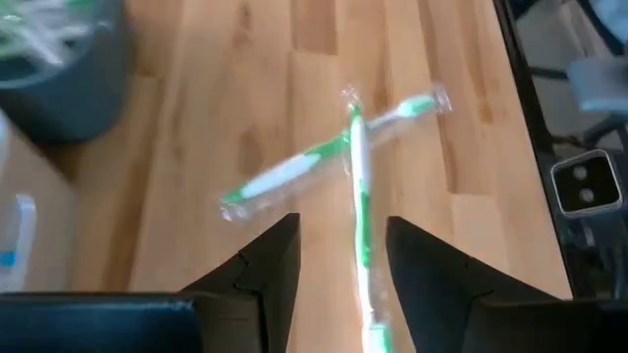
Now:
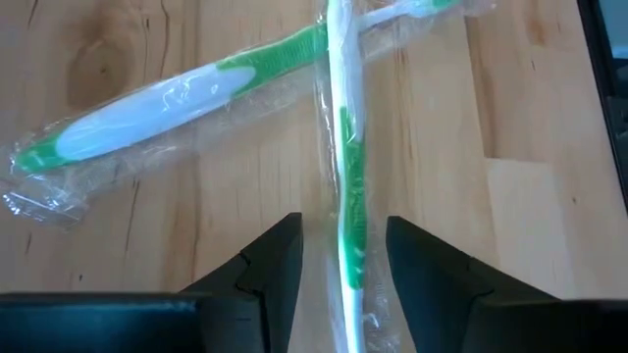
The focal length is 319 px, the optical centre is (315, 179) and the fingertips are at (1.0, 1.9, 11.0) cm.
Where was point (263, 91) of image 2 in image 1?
[325, 167]
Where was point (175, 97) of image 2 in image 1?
[285, 170]
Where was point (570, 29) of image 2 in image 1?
[511, 114]
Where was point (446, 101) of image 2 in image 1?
[424, 162]
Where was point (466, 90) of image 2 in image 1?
[437, 155]
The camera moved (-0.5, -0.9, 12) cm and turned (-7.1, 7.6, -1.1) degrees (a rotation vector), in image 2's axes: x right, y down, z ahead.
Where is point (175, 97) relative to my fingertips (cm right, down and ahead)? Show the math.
In image 1: (285, 170)
Lens distortion: small
Without the rotation = (285, 170) rotated by (7.1, -7.6, 1.1) degrees = (241, 128)
Disparity in x = 241 − 175 = 66 px
Pixels from centre = 241 − 315 = -74 px
Depth = (focal length × move right − pixels from centre × move ahead) ÷ disparity = (319 × (-0.5) − (-74) × 12) ÷ 66 = (-159.5 − (-888)) ÷ 66 = 728.5 ÷ 66 = 11.0 cm
Right of the camera = (x − centre x) × depth ÷ focal length = (175 − 315) × 11.0 ÷ 319 = -4.8 cm
Down from the camera = (y − centre y) × depth ÷ focal length = (97 − 179) × 11.0 ÷ 319 = -2.8 cm
From the fingertips = (right, down, depth) − fingertips = (-4.8, -2.8, 11.0) − (1.0, 1.9, 11.0) = (-5.8, -4.7, 0.0) cm
Between the fingers? no
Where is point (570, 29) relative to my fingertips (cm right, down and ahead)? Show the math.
In image 1: (511, 114)
Lens distortion: small
Without the rotation = (511, 114) rotated by (7.1, -7.6, 1.1) degrees = (463, 81)
Disparity in x = 463 − 570 = -107 px
Pixels from centre = 463 − 315 = 148 px
Depth = (focal length × move right − pixels from centre × move ahead) ÷ disparity = (319 × (-0.5) − 148 × 12) ÷ (-107) = (-159.5 − 1776) ÷ (-107) = -1935.5 ÷ (-107) = 18.1 cm
Right of the camera ≈ 14.7 cm
Down from the camera ≈ -8.6 cm
From the fingertips = (right, down, depth) − fingertips = (14.7, -8.6, 18.1) − (1.0, 1.9, 11.0) = (13.7, -10.5, 7.1) cm
Between the fingers? no
